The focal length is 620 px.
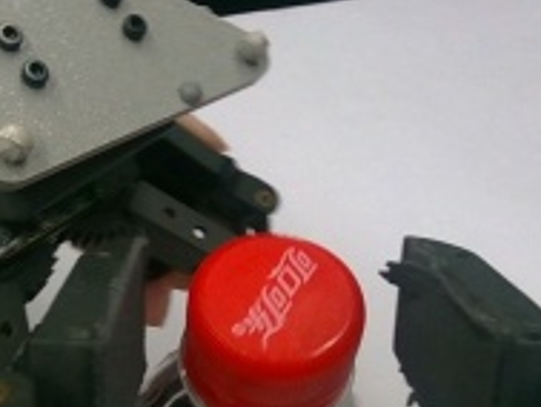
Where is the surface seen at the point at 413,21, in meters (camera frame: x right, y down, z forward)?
(0.114, -0.146, 0.525)

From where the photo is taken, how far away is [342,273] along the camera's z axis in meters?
0.110

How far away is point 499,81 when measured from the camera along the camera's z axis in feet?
1.568

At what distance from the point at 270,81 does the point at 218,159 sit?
29.5 cm

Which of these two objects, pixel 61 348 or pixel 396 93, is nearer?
pixel 61 348

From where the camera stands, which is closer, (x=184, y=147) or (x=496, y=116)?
(x=184, y=147)

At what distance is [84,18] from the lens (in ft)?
0.359

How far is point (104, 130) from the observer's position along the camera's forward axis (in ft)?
0.351

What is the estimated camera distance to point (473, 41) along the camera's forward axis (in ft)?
1.678

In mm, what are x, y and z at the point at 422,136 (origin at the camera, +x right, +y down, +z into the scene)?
(100, -44, 432)

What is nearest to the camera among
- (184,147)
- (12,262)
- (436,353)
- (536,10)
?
(436,353)

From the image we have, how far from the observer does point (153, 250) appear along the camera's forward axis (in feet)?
0.546

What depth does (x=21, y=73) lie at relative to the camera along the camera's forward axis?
102 mm

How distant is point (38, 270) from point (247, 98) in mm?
310

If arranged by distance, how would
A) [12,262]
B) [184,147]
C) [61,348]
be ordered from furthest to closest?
[184,147], [12,262], [61,348]

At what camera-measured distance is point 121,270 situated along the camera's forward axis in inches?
3.34

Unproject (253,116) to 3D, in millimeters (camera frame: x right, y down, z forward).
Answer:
(-13, -59, 434)

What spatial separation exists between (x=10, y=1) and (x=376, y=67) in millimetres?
401

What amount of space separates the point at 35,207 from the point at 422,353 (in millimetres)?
91

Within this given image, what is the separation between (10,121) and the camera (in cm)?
10.0

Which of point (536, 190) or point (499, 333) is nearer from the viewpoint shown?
point (499, 333)

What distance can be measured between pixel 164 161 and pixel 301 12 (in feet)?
1.268

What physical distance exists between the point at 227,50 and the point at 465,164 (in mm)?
324
